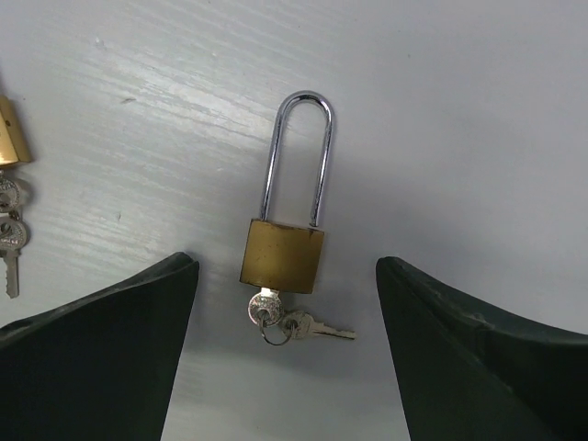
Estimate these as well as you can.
measured fingertip distance to the brass long-shackle padlock @ (x=283, y=255):
0.4cm.
